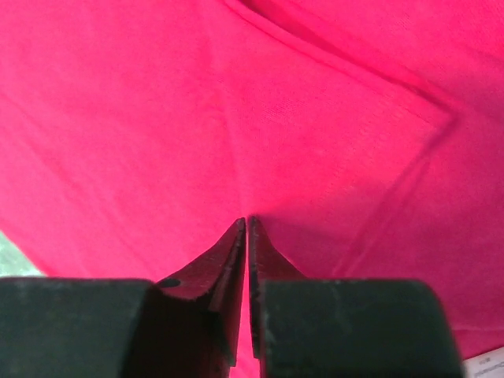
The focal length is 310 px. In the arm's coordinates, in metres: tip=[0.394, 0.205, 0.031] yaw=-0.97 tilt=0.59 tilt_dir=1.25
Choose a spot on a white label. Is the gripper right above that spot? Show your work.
White label: at (487, 365)
Spot straight below the gripper: (253, 217)
Error right in the picture ≈ 0.113 m
Error up in the picture ≈ -0.052 m
Picture right, in the arm's axes = (cos(yaw), sin(yaw)) = (cos(-0.97), sin(-0.97)) = (0.565, -0.825)
Picture up, in the arm's axes = (-sin(yaw), cos(yaw)) = (0.825, 0.565)
Move = error right × picture right + error up × picture up = 0.113 × (0.565, -0.825) + (-0.052) × (0.825, 0.565) = (0.021, -0.123) m
Target = tip + move = (0.394, 0.205) + (0.021, -0.123) = (0.415, 0.082) m
Length of the move = √(0.021² + (-0.123)²) = 0.125 m
Lined up (within 0.02 m)? 0.125 ≥ 0.02, so no
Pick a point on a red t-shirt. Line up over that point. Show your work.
Red t-shirt: at (342, 121)
Spot straight below the gripper: (253, 217)
Error right in the picture ≈ 0.038 m
Error up in the picture ≈ 0.052 m
Picture right, in the arm's axes = (cos(yaw), sin(yaw)) = (cos(-0.97), sin(-0.97)) = (0.565, -0.825)
Picture up, in the arm's axes = (-sin(yaw), cos(yaw)) = (0.825, 0.565)
Move = error right × picture right + error up × picture up = 0.038 × (0.565, -0.825) + 0.052 × (0.825, 0.565) = (0.064, -0.002) m
Target = tip + move = (0.394, 0.205) + (0.064, -0.002) = (0.458, 0.203) m
Length of the move = √(0.064² + (-0.002)²) = 0.064 m
Lined up before the move (within 0.02 m)? 0.064 ≥ 0.02, so no
